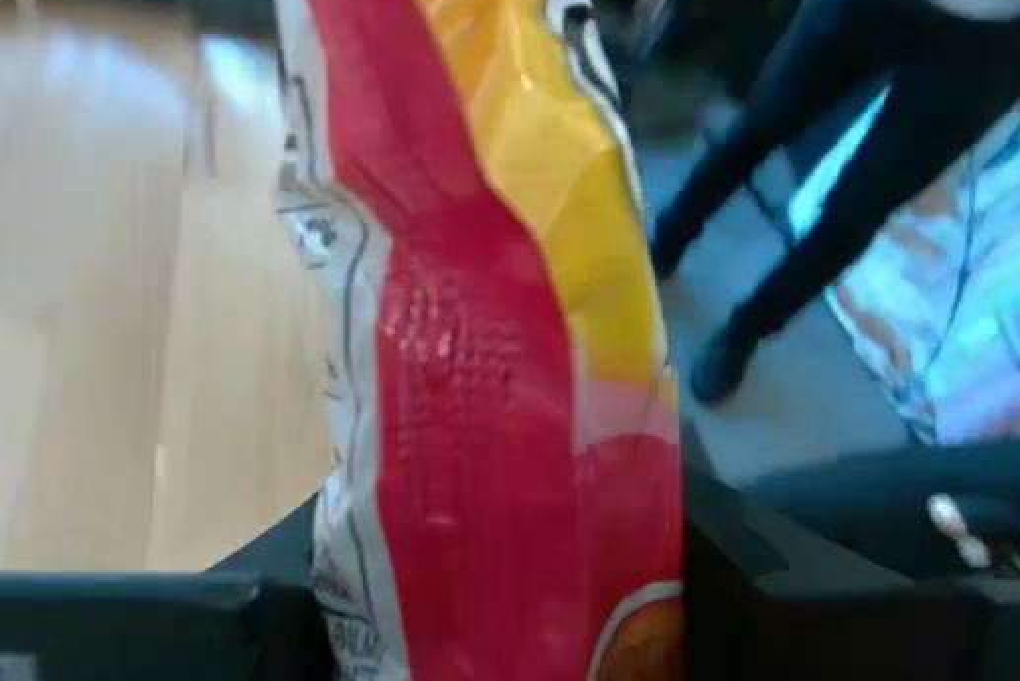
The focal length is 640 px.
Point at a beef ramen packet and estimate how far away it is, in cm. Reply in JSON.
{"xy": [496, 510], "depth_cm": 6.0}
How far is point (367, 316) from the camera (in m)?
0.062
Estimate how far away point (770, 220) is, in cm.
237.6
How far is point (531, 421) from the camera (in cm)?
6.0
